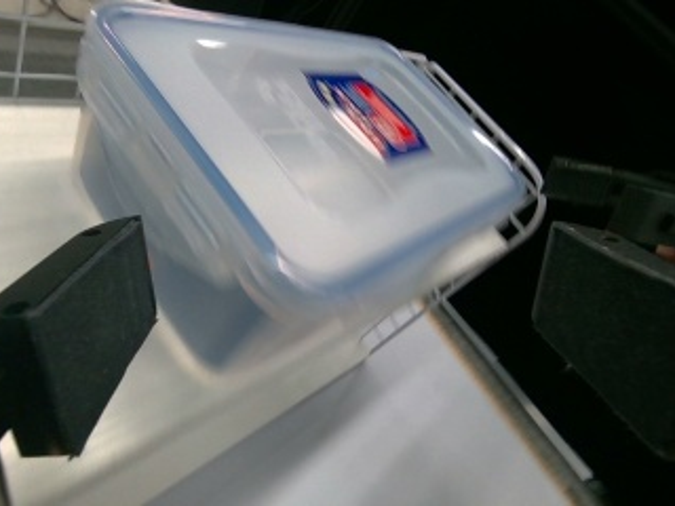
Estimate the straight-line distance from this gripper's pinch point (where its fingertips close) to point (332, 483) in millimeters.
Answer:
329

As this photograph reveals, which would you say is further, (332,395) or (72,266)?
(332,395)

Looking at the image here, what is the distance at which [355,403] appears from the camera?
1.451 ft

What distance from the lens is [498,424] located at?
0.55 metres

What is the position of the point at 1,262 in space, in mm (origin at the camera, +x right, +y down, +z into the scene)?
(-256, 7, 334)

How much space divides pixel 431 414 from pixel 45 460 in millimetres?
361

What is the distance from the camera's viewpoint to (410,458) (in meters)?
0.44

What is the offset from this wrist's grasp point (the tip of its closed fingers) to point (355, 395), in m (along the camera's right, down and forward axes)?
(0.013, 0.137, 0.336)

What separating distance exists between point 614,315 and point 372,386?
40.2 centimetres

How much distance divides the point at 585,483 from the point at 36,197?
685mm

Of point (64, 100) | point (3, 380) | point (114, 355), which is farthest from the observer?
point (64, 100)

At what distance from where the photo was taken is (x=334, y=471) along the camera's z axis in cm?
38.7

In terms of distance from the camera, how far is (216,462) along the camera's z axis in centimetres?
33.7

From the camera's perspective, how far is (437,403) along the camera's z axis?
510 mm

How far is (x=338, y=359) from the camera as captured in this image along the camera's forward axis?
1.492 feet

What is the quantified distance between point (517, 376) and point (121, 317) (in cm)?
63.7

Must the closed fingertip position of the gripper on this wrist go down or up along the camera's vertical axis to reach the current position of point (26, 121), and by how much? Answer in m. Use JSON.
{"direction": "up", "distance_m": 0.131}

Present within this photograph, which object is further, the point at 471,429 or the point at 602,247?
the point at 471,429

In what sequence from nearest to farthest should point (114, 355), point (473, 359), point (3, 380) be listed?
point (3, 380) → point (114, 355) → point (473, 359)

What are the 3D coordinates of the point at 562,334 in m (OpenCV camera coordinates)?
(0.046, 0.017, 0.097)

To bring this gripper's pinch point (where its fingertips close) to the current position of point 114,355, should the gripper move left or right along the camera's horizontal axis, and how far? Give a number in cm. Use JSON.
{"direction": "left", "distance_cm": 4.6}

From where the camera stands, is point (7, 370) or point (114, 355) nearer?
point (7, 370)

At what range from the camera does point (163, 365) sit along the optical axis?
347 millimetres

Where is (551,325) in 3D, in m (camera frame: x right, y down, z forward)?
(0.046, 0.016, 0.100)

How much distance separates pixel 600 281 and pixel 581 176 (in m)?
0.23

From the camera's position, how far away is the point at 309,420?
402 millimetres

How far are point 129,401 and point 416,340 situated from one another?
337 mm
